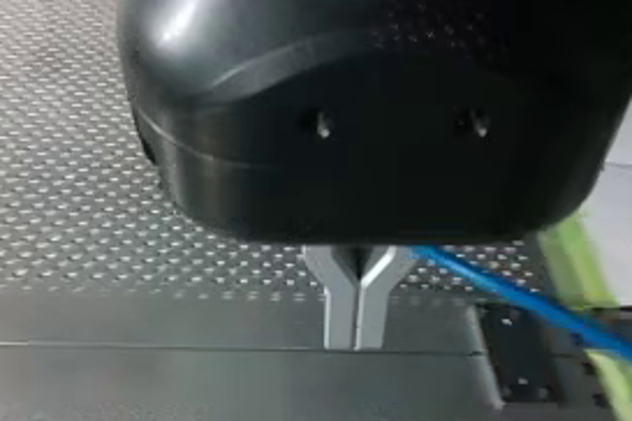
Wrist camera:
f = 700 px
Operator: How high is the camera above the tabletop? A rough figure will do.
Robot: roughly 44 cm
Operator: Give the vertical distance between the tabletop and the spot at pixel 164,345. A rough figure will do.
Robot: roughly 0 cm
